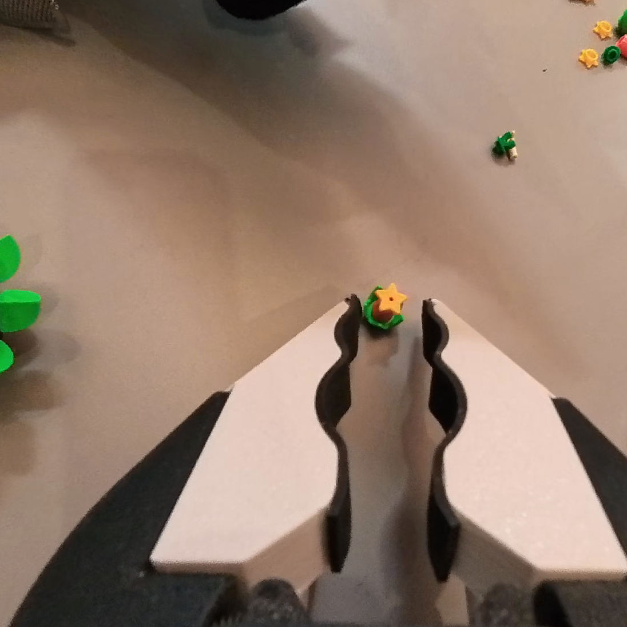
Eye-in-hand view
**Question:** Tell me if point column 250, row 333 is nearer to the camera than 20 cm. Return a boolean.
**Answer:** true

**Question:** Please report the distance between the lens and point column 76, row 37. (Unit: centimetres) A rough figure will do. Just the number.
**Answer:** 18

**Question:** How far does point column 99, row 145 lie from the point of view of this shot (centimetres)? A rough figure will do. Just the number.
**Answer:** 17

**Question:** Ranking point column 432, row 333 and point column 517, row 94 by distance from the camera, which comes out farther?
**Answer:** point column 517, row 94

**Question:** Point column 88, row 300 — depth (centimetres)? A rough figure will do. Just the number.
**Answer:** 15

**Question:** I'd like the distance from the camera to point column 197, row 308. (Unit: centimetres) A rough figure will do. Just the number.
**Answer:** 15

